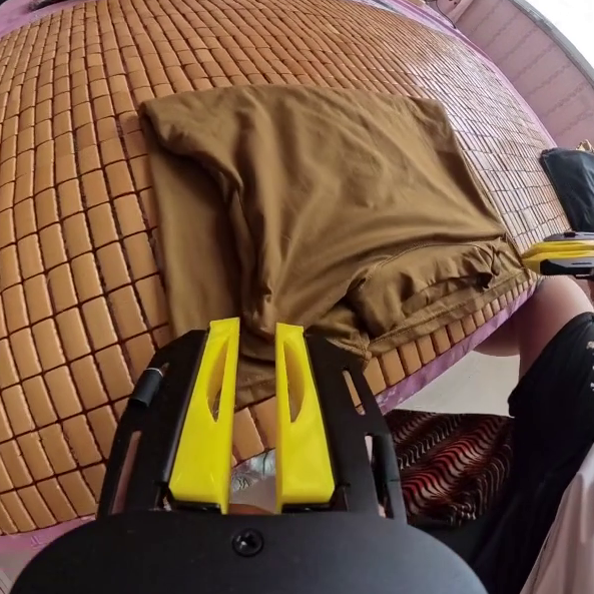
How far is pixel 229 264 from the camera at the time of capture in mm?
234

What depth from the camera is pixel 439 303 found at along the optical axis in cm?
29.5

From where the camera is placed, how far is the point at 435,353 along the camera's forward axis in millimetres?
288

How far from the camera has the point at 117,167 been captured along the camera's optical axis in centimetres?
22.2

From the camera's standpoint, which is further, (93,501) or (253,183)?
(253,183)

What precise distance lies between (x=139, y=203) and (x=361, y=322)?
0.231 metres

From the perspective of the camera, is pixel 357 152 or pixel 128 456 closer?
pixel 128 456

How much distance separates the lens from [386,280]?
0.278 metres

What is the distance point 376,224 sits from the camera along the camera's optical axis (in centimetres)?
29.3

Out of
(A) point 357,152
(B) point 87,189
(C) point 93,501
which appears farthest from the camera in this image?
(A) point 357,152

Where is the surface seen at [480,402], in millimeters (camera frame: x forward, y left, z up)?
(1152, -899, -479)

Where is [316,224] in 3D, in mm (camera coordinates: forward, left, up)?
(269, -19, 69)

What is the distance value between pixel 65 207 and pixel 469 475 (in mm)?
611

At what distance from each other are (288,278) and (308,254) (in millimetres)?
31

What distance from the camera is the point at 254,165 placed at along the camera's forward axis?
26.4 centimetres

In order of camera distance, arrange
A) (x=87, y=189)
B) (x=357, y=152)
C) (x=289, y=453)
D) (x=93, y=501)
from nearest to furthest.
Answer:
(x=289, y=453), (x=93, y=501), (x=87, y=189), (x=357, y=152)

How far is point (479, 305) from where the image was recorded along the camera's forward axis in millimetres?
325

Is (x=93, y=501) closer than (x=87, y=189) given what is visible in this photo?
Yes

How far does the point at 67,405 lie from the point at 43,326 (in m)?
0.069

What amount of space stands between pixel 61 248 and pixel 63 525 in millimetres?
246

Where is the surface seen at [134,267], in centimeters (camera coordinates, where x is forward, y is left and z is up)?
(20.7, 13.2, 2.6)

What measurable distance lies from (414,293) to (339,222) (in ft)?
0.350

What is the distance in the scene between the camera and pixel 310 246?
0.260 meters
